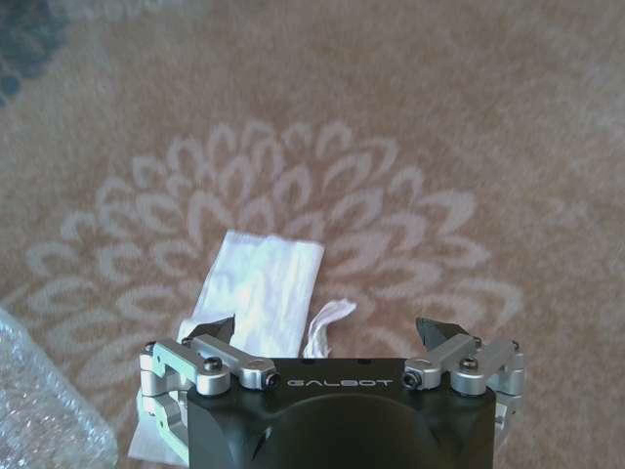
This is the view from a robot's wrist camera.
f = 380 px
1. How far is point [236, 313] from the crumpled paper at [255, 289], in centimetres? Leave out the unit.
2.5
